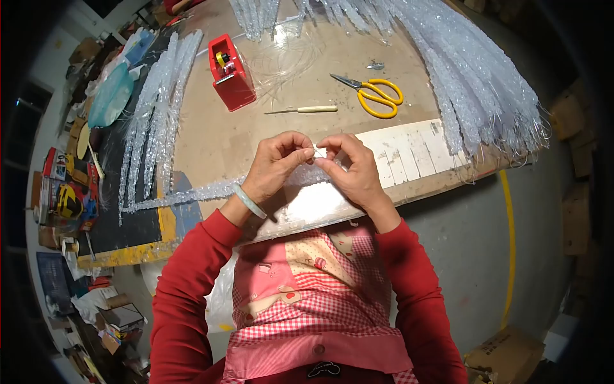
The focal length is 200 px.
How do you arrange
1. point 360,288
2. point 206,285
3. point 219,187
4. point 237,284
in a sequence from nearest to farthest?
1. point 206,285
2. point 219,187
3. point 360,288
4. point 237,284

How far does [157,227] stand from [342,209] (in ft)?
1.426

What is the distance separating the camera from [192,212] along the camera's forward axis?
383 millimetres

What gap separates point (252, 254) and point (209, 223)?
21.7 cm

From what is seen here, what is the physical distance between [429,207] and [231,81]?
1.063 m

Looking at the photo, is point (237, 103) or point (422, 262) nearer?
point (422, 262)

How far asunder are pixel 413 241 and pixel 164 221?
529mm

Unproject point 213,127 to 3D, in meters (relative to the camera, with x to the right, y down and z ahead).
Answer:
(-0.207, -0.156, 0.401)

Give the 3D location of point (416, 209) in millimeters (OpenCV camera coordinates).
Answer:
(592, 76, 910)

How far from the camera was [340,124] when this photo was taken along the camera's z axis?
1.200 feet

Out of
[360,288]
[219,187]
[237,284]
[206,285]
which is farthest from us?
[237,284]

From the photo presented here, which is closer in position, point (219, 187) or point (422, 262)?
point (422, 262)

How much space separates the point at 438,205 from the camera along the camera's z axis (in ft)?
3.021

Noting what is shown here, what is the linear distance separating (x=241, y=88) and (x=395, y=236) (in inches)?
15.83

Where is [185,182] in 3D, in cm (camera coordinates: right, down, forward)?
(-27.0, -3.0, 39.4)

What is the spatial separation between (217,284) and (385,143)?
656 millimetres

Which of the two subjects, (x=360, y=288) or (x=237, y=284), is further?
(x=237, y=284)

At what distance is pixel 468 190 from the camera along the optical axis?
91.5cm

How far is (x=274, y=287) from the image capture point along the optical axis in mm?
408

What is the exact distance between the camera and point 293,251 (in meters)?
0.484

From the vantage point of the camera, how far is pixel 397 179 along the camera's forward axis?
33.4 centimetres

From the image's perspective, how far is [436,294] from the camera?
254mm

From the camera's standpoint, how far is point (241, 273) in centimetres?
46.0
